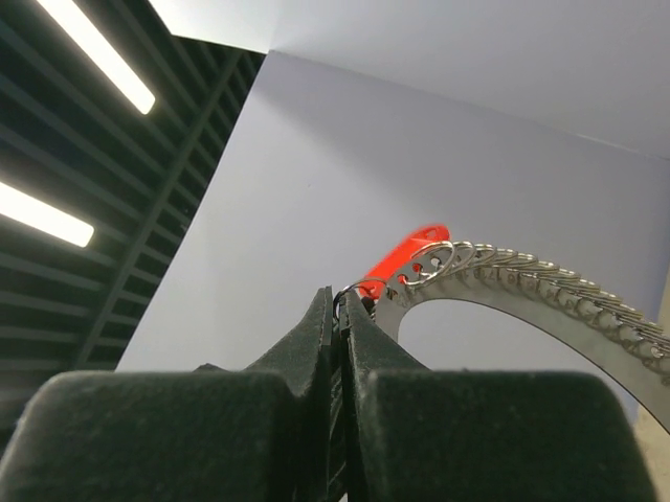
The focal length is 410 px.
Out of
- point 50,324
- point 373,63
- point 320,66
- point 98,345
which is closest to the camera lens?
point 373,63

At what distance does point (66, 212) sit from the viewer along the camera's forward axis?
182.6cm

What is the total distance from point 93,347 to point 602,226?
252.0 centimetres

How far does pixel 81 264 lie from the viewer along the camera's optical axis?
6.664ft

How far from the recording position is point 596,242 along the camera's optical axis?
0.780m

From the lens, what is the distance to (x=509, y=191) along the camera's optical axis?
82.3 centimetres

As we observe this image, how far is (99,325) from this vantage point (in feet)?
7.473

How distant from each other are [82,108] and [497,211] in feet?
5.795

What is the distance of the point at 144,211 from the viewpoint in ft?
7.627

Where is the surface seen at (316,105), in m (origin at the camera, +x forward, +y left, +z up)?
(0.907, 0.056, 0.335)

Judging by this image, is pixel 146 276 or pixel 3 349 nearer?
pixel 3 349

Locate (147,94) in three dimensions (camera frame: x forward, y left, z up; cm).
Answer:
(200.1, 95.8, 79.6)

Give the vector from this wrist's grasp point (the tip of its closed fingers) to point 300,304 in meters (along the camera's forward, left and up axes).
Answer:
(0.667, 0.080, -0.080)

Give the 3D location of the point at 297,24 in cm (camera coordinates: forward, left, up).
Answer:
(82.3, 8.9, 46.9)

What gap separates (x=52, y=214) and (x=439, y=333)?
5.731 feet

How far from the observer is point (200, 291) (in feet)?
2.776

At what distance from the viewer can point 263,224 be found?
86.8 centimetres

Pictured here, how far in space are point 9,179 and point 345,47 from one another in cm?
147.3

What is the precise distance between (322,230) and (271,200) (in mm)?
132

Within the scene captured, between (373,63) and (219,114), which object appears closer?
(373,63)

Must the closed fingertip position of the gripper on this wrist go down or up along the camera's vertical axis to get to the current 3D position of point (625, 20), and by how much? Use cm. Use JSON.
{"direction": "up", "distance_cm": 35.2}

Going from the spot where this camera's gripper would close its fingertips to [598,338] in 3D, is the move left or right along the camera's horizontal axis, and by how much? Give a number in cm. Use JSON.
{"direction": "right", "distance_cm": 11.4}

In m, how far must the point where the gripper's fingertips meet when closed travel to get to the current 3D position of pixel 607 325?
0.121

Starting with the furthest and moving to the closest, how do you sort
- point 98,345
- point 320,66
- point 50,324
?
point 98,345 > point 50,324 > point 320,66

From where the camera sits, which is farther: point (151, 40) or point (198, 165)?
point (198, 165)

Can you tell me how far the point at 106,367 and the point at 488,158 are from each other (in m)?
2.559

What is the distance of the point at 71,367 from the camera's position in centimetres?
222.5
